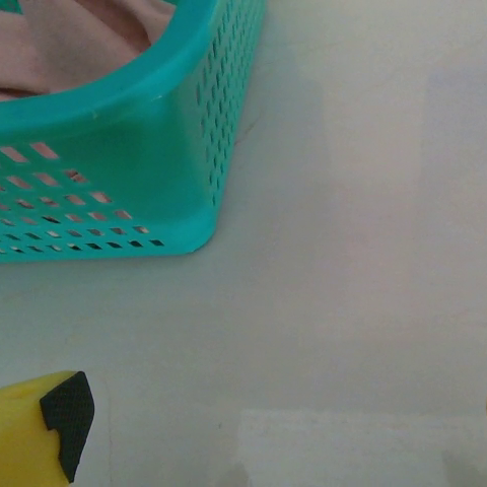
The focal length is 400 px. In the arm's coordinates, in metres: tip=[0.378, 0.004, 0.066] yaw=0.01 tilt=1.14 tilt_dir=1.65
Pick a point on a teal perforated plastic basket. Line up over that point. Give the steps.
Teal perforated plastic basket: at (159, 132)
Spot straight below the gripper: (313, 442)
Offset right in the image ≈ -0.029 m
Offset up in the image ≈ 0.062 m
Image right, in the arm's axes = (cos(yaw), sin(yaw)) = (cos(0.01), sin(0.01)) = (1.000, 0.010)
Image up, in the arm's axes = (-sin(yaw), cos(yaw)) = (-0.010, 1.000)
Move = offset right * image right + offset up * image up = -0.029 * (1.000, 0.010) + 0.062 * (-0.010, 1.000) = (-0.030, 0.062) m
New position = tip + move = (0.378, 0.004) + (-0.030, 0.062) = (0.348, 0.066) m
Distance to move = sqrt((-0.030)^2 + 0.062^2) = 0.069 m
Lined up to begin with (within 0.02 m)? 0.069 >= 0.02, so no
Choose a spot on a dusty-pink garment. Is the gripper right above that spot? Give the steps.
Dusty-pink garment: at (48, 42)
Spot straight below the gripper: (313, 442)
Offset right in the image ≈ -0.089 m
Offset up in the image ≈ 0.131 m
Image right, in the arm's axes = (cos(yaw), sin(yaw)) = (cos(0.01), sin(0.01)) = (1.000, 0.010)
Image up, in the arm's axes = (-sin(yaw), cos(yaw)) = (-0.010, 1.000)
Move = offset right * image right + offset up * image up = -0.089 * (1.000, 0.010) + 0.131 * (-0.010, 1.000) = (-0.090, 0.130) m
New position = tip + move = (0.378, 0.004) + (-0.090, 0.130) = (0.288, 0.134) m
Distance to move = sqrt((-0.090)^2 + 0.130^2) = 0.158 m
Lined up (within 0.02 m)? 0.158 >= 0.02, so no
